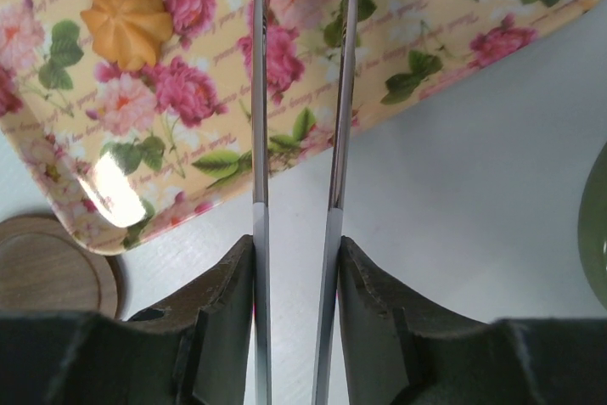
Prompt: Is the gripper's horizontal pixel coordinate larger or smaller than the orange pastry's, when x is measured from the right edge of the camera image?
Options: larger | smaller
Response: smaller

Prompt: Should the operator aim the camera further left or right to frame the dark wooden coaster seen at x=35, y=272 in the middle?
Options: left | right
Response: left

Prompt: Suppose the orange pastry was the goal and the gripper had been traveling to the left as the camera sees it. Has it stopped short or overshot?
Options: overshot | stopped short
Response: stopped short

